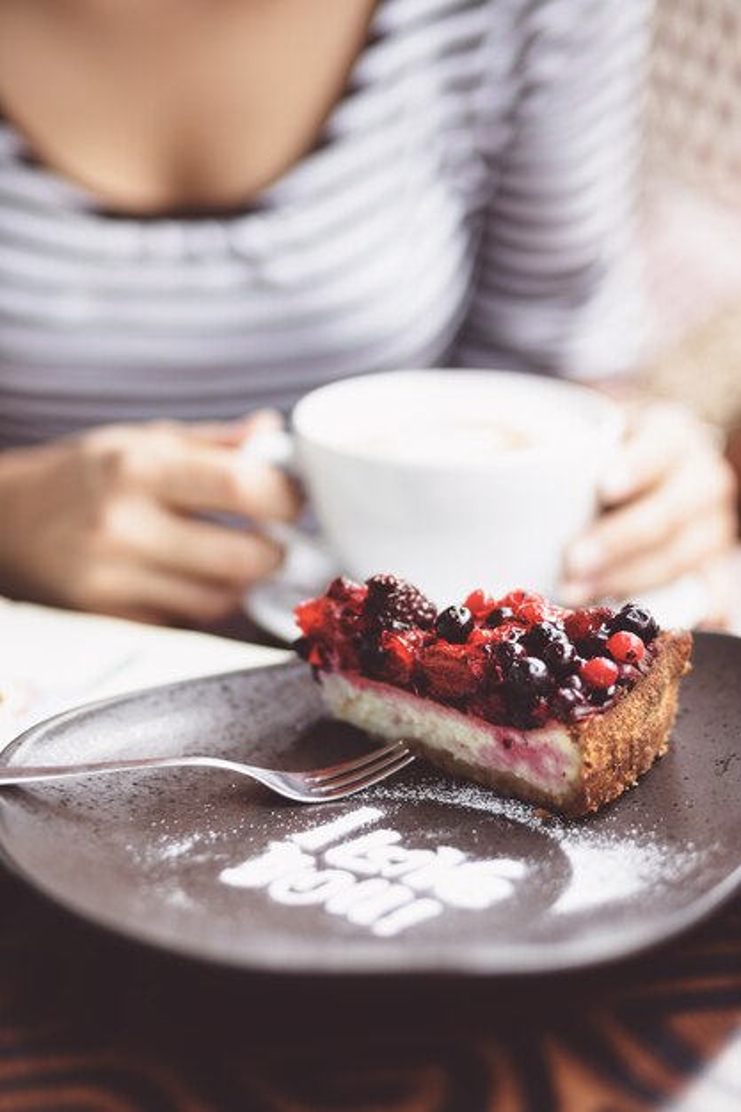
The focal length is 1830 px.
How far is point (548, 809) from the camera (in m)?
0.47
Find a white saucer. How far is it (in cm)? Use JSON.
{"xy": [322, 571], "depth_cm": 65.8}
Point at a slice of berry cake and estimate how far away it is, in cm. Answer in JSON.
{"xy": [501, 686], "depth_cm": 47.5}
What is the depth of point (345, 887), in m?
0.42
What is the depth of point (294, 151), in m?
0.83
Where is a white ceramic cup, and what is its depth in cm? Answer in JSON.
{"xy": [454, 476], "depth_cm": 58.8}
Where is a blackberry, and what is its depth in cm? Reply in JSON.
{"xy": [397, 604], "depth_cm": 50.3}
